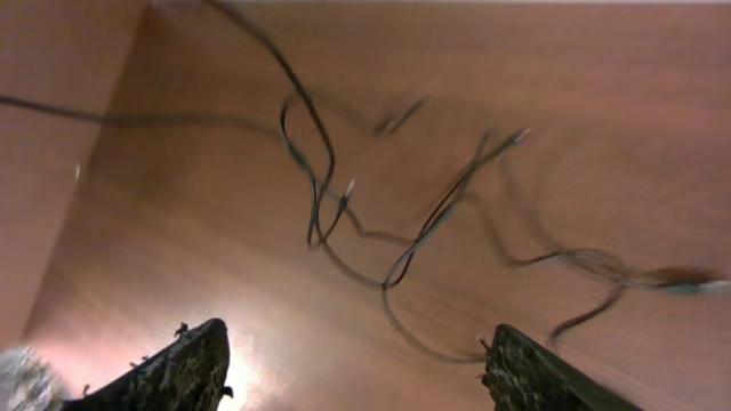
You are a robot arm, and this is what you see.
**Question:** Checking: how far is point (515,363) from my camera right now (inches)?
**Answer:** 3.1

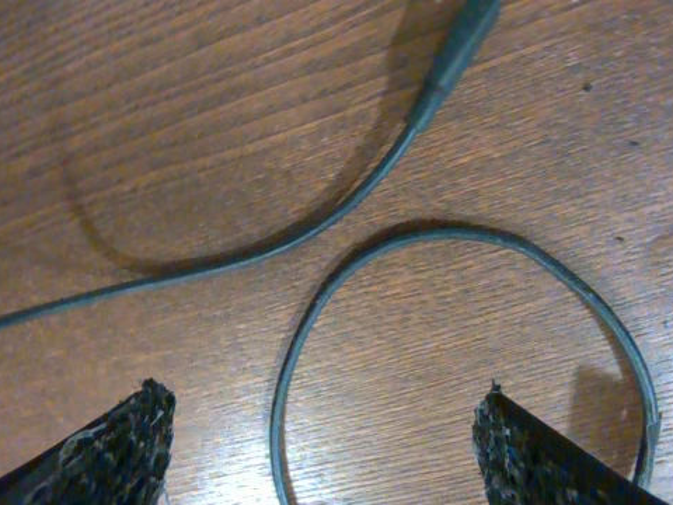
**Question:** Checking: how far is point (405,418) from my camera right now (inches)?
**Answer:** 6.2

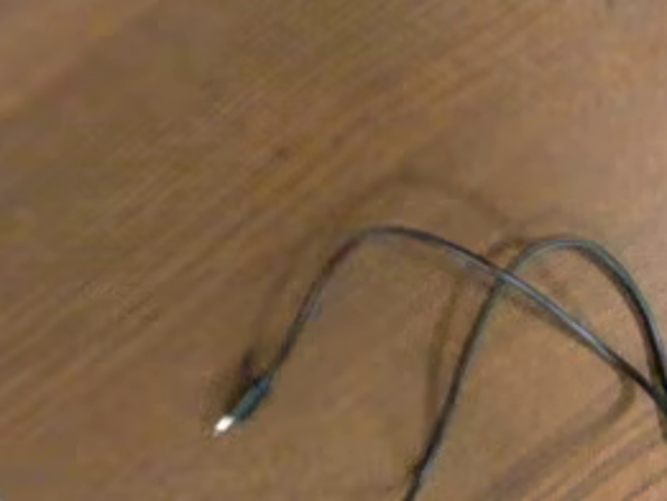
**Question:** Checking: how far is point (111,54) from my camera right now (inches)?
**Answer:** 12.9

